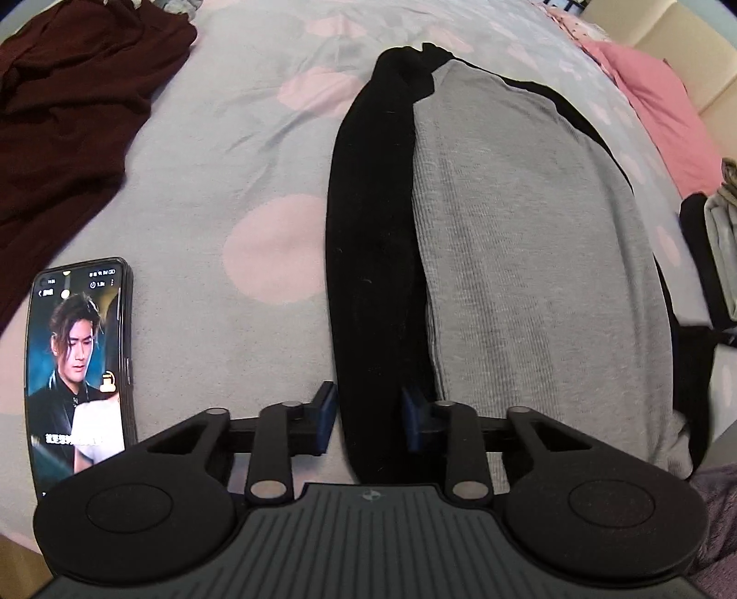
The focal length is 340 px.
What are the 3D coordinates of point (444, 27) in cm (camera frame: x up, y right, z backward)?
(42.8, 11.4, -38.8)

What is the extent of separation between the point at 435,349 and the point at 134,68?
0.31 metres

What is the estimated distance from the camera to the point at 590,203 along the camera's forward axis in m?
0.30

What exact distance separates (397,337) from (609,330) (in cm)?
19.6

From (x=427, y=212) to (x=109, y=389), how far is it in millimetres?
211

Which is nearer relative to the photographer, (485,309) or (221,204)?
(221,204)

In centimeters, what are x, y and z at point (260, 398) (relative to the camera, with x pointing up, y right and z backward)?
(-4.3, -5.3, -15.6)

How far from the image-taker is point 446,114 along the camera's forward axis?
27.4 centimetres

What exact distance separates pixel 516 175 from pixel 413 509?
290 mm

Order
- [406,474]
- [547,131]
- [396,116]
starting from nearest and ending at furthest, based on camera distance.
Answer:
[406,474], [396,116], [547,131]

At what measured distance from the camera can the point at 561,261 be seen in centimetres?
24.6

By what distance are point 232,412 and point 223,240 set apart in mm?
92

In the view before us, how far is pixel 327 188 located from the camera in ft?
0.68

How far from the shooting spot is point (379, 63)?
0.27 metres

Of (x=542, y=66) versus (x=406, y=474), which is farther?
(x=542, y=66)

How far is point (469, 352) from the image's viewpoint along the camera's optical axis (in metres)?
0.19

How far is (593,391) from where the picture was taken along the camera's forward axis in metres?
0.21

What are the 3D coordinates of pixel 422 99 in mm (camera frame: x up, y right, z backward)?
(187, 47, -267)

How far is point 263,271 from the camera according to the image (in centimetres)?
17.7

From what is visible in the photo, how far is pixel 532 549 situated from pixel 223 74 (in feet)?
1.08

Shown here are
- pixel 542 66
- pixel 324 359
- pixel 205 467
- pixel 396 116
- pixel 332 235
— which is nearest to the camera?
pixel 205 467

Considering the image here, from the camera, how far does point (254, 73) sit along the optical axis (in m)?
0.23

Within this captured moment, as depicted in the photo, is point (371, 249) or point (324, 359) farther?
point (371, 249)
